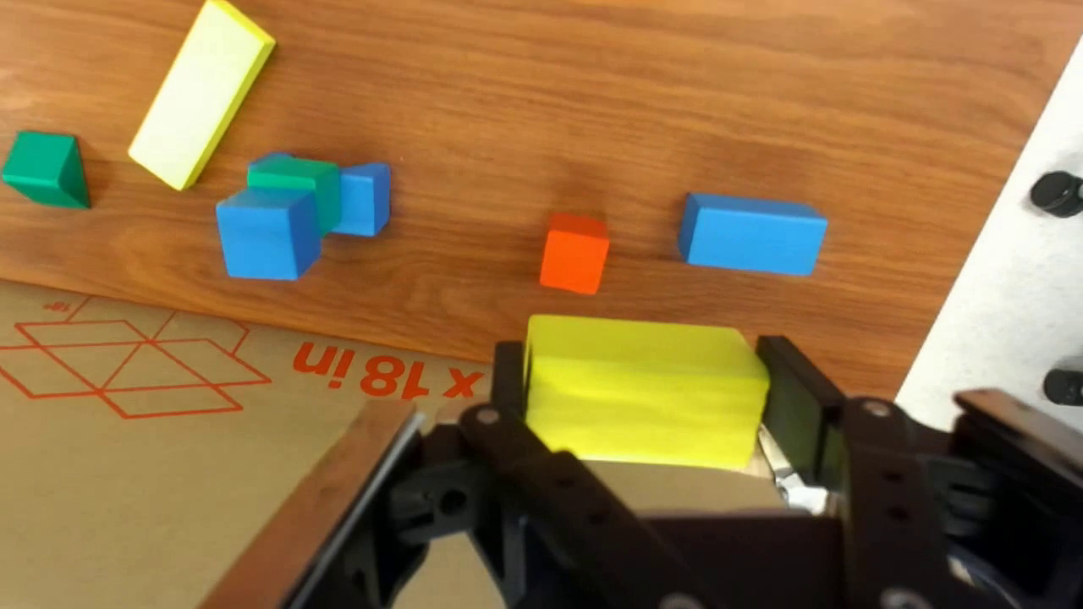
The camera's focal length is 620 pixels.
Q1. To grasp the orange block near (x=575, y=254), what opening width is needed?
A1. 3.0 centimetres

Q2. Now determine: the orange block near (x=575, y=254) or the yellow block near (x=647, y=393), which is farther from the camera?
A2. The orange block

